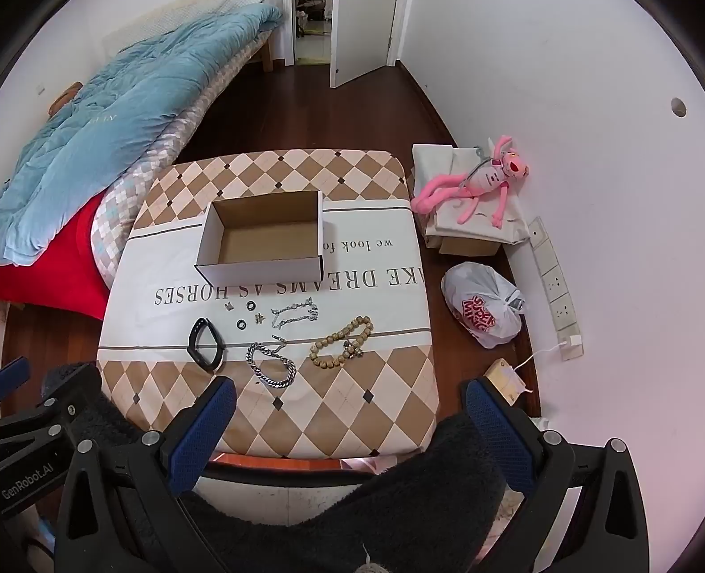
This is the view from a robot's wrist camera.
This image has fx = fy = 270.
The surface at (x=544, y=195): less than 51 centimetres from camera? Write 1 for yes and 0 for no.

0

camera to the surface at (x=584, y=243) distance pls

The surface at (x=584, y=243) sits about 53.3 centimetres away.

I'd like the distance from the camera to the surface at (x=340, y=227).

About 46.4 centimetres.

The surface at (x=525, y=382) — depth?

Approximately 76.9 centimetres.

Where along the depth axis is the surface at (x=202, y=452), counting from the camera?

Roughly 7.0 centimetres from the viewpoint.

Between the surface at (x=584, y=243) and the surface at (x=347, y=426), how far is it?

Somewhere around 72.8 centimetres.

